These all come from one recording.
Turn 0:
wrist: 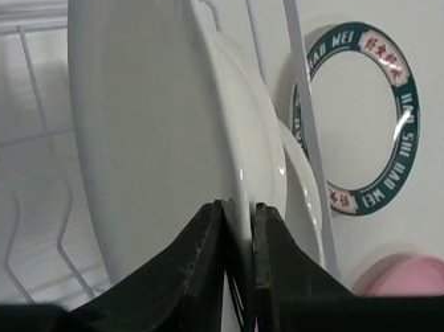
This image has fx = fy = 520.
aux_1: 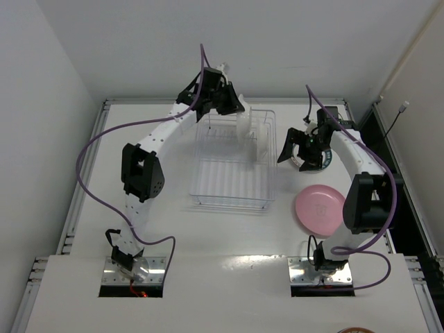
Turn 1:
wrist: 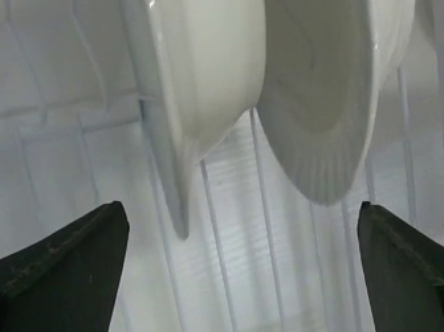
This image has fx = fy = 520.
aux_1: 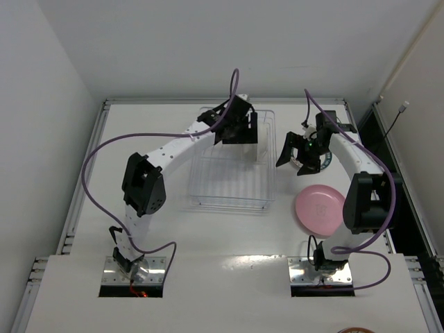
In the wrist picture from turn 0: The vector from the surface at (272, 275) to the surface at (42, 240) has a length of 27.1 centimetres.
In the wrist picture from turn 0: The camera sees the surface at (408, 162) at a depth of 51.9 centimetres.
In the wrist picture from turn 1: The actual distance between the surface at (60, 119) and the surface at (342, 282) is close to 21.2 centimetres.
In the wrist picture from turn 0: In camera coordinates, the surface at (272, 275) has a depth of 9.0 centimetres.
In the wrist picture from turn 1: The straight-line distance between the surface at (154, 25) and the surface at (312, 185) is 10.7 centimetres.
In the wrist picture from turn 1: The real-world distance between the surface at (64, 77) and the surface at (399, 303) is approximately 22.9 centimetres.
